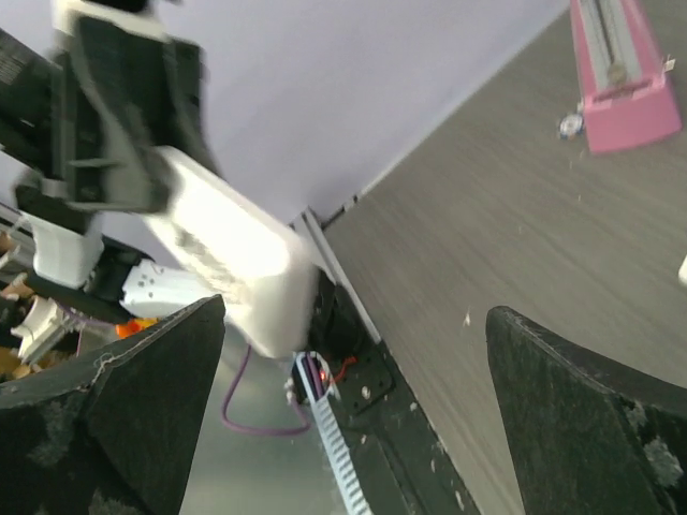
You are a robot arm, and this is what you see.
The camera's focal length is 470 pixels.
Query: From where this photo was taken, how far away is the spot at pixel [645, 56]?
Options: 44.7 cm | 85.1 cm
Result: 44.7 cm
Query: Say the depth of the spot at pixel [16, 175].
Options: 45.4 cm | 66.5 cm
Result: 66.5 cm
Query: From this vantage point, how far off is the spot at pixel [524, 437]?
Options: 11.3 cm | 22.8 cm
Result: 11.3 cm
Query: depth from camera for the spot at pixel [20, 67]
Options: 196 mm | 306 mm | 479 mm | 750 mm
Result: 306 mm
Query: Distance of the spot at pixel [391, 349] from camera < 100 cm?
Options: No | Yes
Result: Yes
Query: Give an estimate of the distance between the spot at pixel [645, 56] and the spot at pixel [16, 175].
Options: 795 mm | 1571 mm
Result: 795 mm
